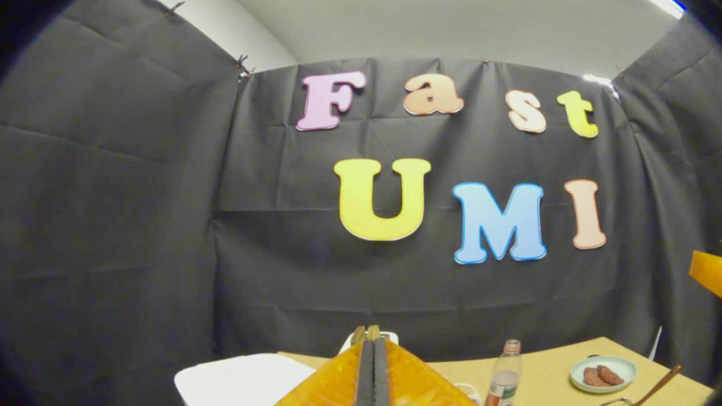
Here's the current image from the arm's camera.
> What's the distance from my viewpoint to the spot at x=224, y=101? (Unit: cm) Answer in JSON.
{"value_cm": 122.3}
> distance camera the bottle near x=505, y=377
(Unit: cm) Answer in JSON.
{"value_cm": 37.5}
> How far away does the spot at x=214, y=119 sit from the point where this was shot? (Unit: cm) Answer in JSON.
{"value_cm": 115.7}
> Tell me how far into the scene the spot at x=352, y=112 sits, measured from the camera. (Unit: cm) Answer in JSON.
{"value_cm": 115.6}
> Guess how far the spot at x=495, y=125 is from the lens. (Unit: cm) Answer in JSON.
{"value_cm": 100.2}
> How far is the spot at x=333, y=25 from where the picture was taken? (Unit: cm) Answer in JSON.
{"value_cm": 237.9}
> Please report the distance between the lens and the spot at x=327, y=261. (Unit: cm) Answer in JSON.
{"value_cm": 99.4}
